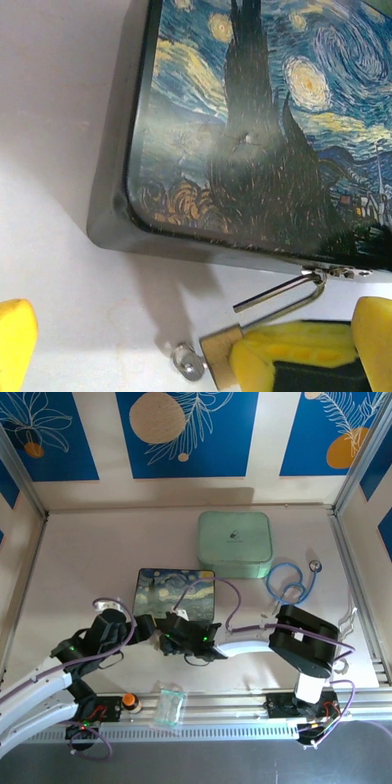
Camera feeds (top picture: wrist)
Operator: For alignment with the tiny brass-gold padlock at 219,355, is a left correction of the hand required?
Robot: nope
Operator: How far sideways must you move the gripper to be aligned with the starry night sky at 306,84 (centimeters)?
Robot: From here, 6.0 centimeters to the right.
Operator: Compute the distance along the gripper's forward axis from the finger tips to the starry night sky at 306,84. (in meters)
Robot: About 0.108 meters, forward only.
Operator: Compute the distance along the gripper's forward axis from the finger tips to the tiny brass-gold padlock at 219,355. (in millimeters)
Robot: Approx. 48 millimeters.
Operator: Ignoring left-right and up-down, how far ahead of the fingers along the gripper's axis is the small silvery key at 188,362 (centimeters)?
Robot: Approx. 6.2 centimeters.
